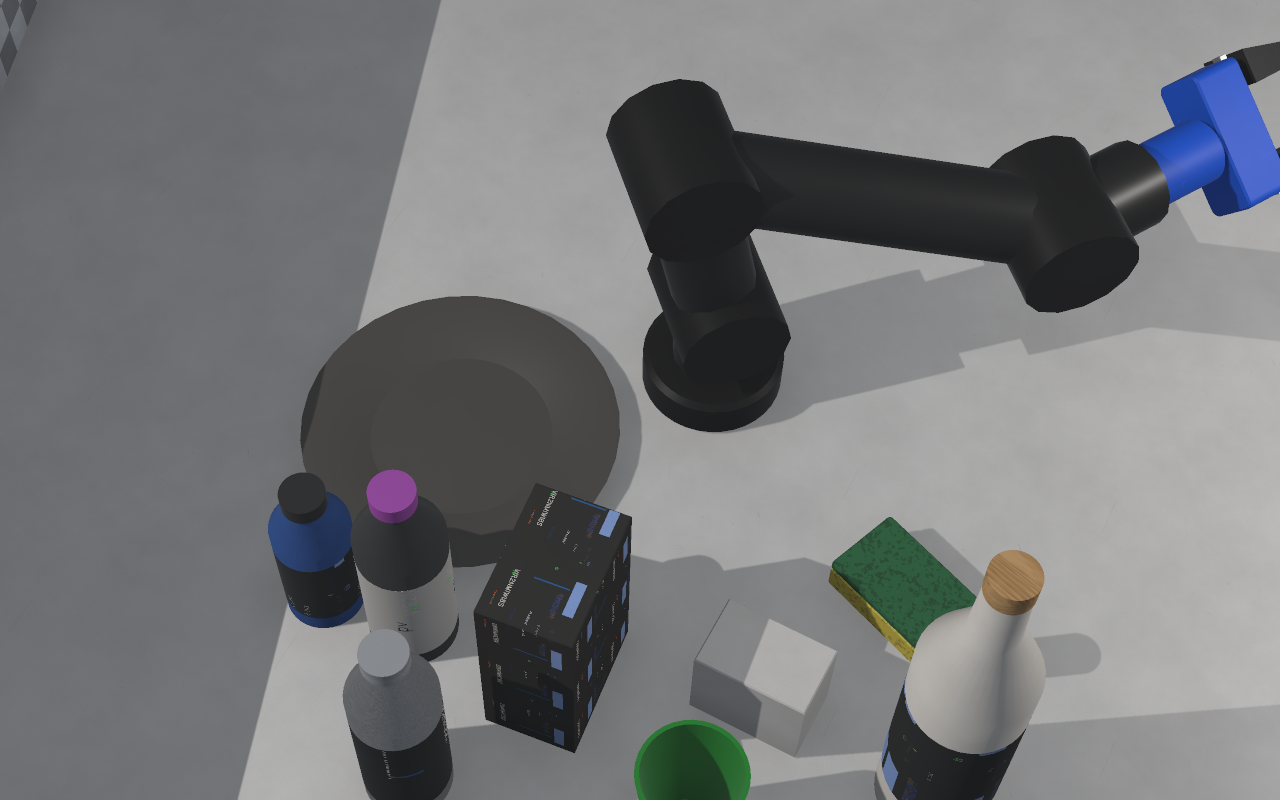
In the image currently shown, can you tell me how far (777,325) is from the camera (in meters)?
1.346

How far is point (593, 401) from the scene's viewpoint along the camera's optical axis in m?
1.429

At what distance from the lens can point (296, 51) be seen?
1.620 metres

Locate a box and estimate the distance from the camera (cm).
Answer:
(554, 616), 117.2 cm

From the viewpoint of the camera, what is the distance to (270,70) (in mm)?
1609

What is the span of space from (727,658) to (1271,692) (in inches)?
14.89

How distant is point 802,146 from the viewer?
48.67 inches

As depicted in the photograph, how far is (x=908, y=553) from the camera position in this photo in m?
1.350

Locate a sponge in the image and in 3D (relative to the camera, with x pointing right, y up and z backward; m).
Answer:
(897, 584), at (0.174, -0.125, -1.337)

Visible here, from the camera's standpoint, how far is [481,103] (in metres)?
1.594

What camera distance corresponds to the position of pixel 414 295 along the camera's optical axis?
1.492 meters

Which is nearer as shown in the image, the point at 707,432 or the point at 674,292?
the point at 674,292

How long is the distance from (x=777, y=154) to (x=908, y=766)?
0.383 m

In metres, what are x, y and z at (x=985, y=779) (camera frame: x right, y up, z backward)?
(0.207, -0.227, -1.184)

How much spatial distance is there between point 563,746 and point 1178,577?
445 millimetres

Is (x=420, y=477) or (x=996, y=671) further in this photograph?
(x=420, y=477)

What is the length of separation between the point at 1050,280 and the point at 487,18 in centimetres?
60.1

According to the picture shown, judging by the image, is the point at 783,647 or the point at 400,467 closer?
the point at 783,647

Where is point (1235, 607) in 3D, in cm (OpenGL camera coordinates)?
(41.1, -14.3, -136.5)
